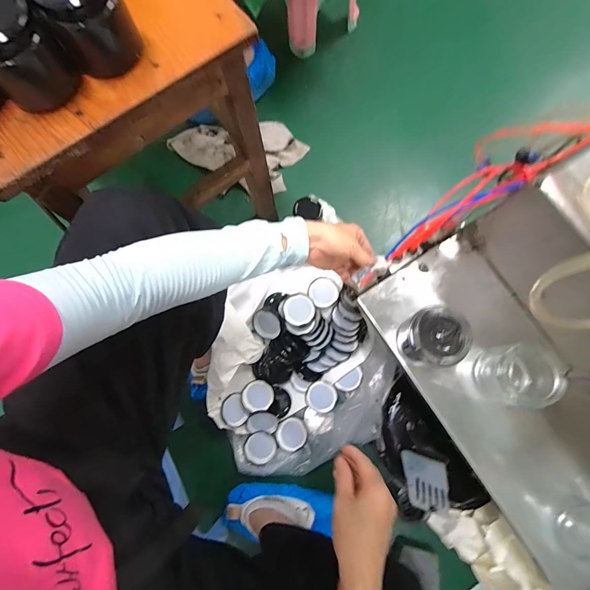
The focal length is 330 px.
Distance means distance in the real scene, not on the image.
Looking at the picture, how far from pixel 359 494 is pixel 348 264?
0.942 ft

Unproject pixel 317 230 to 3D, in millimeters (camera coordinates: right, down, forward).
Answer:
(27, -77, 402)

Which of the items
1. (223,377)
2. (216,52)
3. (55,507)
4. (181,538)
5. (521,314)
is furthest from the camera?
(223,377)

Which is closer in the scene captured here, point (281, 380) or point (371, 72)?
point (281, 380)

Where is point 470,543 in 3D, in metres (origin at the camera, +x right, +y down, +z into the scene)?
(0.304, 0.432, 0.572)

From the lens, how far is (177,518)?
1.262 ft

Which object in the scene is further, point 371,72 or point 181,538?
point 371,72

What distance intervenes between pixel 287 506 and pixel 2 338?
0.546 m

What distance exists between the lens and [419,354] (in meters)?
0.358

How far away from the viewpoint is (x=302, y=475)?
2.081 feet

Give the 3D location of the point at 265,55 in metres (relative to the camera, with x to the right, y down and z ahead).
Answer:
(-0.068, -0.565, 0.796)

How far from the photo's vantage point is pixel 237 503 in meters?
0.601

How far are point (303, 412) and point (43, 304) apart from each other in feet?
1.798

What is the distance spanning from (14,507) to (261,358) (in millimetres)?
486

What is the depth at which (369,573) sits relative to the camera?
0.301m

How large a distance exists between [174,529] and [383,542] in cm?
22.7

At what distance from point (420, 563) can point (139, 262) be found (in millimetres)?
683

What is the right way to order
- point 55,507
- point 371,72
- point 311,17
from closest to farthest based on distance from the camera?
point 55,507, point 311,17, point 371,72

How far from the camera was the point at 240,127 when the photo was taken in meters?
0.462

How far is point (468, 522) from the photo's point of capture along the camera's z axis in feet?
1.910

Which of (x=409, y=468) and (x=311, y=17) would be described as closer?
(x=409, y=468)

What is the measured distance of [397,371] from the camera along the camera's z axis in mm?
647

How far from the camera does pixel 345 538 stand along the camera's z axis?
0.320 metres
